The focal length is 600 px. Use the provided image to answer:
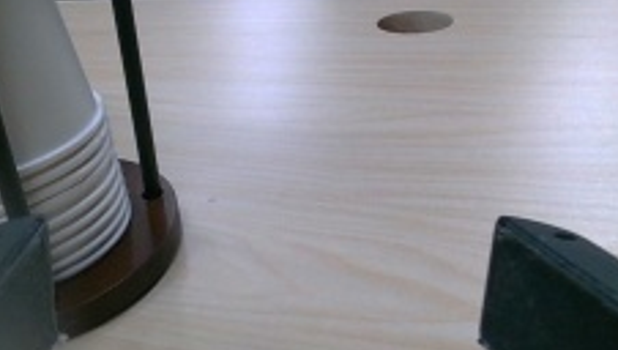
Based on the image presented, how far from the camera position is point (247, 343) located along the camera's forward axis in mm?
176

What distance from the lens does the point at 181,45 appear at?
42.4 centimetres

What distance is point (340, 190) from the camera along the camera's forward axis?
0.247 meters

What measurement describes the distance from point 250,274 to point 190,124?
0.130 metres

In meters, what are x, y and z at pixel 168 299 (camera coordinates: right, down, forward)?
(-0.048, 0.042, 0.194)

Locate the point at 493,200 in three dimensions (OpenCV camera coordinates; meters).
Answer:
(0.068, 0.010, 0.236)

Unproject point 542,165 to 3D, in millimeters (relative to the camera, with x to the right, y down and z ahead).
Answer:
(92, -3, 256)

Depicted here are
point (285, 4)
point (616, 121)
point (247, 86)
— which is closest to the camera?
point (616, 121)

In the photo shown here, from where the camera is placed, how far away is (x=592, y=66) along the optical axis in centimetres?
33.8

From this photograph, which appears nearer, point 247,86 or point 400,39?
point 247,86

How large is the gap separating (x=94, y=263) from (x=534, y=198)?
16.2 centimetres

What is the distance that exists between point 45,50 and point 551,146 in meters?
0.206

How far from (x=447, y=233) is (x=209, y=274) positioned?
85 mm

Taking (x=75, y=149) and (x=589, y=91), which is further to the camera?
(x=589, y=91)

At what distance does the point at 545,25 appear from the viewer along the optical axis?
1.307 feet

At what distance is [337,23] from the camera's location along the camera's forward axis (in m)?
0.439

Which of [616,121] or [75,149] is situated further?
[616,121]

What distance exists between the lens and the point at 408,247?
21.4 cm

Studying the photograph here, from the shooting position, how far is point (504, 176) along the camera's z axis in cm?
25.0

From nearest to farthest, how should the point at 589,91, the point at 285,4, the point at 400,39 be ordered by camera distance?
the point at 589,91, the point at 400,39, the point at 285,4

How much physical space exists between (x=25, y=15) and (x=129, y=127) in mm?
156

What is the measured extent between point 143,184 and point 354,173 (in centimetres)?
8.9

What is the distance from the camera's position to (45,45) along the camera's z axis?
16.5 centimetres
